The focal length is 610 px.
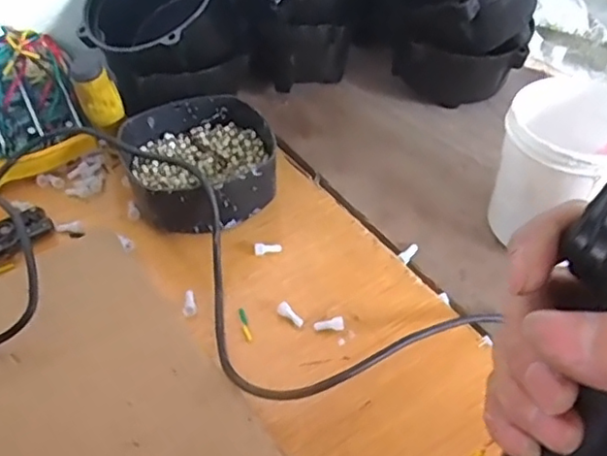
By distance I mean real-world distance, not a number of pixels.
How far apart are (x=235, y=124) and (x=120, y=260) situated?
0.160 meters

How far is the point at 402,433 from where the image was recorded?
357 mm

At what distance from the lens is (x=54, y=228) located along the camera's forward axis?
49.0 cm

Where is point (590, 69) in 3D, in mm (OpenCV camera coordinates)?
(433, -240, 919)

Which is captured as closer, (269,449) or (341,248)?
(269,449)

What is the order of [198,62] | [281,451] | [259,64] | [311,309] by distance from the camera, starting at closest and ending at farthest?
[281,451]
[311,309]
[198,62]
[259,64]

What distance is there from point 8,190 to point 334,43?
32.1cm

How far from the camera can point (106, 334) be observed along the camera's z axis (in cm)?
40.9

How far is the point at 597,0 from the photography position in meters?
1.427

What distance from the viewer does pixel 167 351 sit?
1.305 feet

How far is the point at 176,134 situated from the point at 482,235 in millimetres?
273

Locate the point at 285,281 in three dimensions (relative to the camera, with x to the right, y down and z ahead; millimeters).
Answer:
(-13, 39, 443)

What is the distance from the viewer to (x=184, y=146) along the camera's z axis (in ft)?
1.712

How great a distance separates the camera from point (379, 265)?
454mm

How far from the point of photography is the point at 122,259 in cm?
46.1

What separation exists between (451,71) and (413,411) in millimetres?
332

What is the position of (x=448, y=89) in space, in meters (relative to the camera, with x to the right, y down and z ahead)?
(0.140, -0.134, 0.588)

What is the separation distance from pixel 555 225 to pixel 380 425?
0.206 m

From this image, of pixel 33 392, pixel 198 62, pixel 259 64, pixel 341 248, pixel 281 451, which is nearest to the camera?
pixel 281 451

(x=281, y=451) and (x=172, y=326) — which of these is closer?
(x=281, y=451)

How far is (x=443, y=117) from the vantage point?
0.593 metres

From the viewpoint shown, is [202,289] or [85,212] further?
[85,212]

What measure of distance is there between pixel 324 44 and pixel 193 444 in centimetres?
38.4
